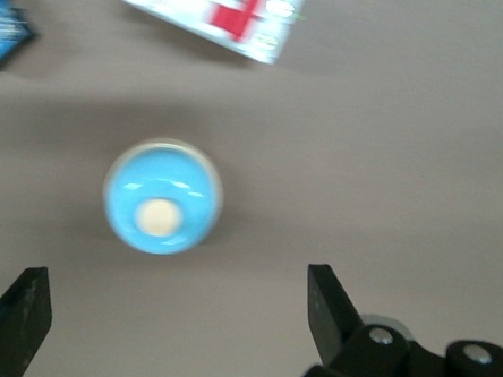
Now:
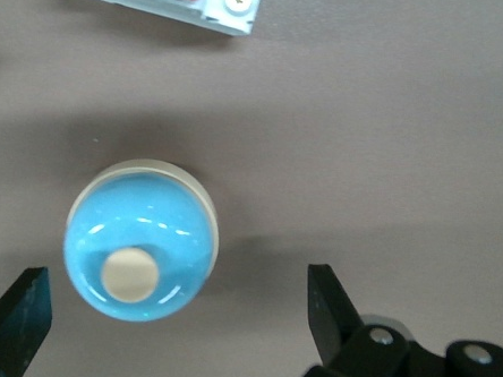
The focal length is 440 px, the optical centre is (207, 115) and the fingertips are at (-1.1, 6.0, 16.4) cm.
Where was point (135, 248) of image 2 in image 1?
[162, 199]
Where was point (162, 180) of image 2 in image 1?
[184, 156]
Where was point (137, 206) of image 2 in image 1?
[165, 172]
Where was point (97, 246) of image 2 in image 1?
[133, 196]
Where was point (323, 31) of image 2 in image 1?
[318, 65]
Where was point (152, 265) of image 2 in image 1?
[173, 212]
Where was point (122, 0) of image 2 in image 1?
[183, 27]
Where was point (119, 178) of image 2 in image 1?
[152, 150]
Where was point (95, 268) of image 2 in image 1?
[130, 210]
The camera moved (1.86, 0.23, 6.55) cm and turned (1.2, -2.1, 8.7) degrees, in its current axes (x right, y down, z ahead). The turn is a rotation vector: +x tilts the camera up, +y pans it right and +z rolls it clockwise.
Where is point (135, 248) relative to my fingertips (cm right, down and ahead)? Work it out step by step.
In image 1: (162, 199)
Lens distortion: small
Without the rotation = (162, 199) rotated by (-1.2, 2.1, -8.7) degrees = (192, 213)
Disparity in x = 192 - 135 = 57 px
Pixels from centre = 192 - 207 = -15 px
Depth = (focal length × move right - pixels from centre × move ahead) / disparity = (440 × 1.86 - (-15) × 6.55) / 57 = (818.4 - (-98.25)) / 57 = 916.65 / 57 = 16.1 cm
Right of the camera = (x - centre x) × depth / focal length = (135 - 207) × 16.1 / 440 = -2.6 cm
Down from the camera = (y - centre y) × depth / focal length = (248 - 115) × 16.1 / 440 = 4.9 cm
Offset = (right, down, depth) - fingertips = (-2.6, 4.9, 16.1) - (-1.1, 6.0, 16.4) = (-1.5, -1.1, -0.3) cm
Between the fingers? maybe
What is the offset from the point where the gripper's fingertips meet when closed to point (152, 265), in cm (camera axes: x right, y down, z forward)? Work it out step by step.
In image 1: (173, 212)
Lens distortion: small
Without the rotation = (173, 212) rotated by (-1.2, 2.1, -8.7) degrees = (205, 224)
Disparity in x = 205 - 152 = 53 px
Pixels from centre = 205 - 207 = -2 px
Depth = (focal length × move right - pixels from centre × move ahead) / disparity = (440 × 1.86 - (-2) × 6.55) / 53 = (818.4 - (-13.1)) / 53 = 831.5 / 53 = 15.7 cm
Right of the camera = (x - centre x) × depth / focal length = (152 - 207) × 15.7 / 440 = -2.0 cm
Down from the camera = (y - centre y) × depth / focal length = (265 - 115) × 15.7 / 440 = 5.4 cm
Offset = (right, down, depth) - fingertips = (-2.0, 5.4, 15.7) - (-1.1, 6.0, 16.4) = (-0.9, -0.6, -0.7) cm
Between the fingers? yes
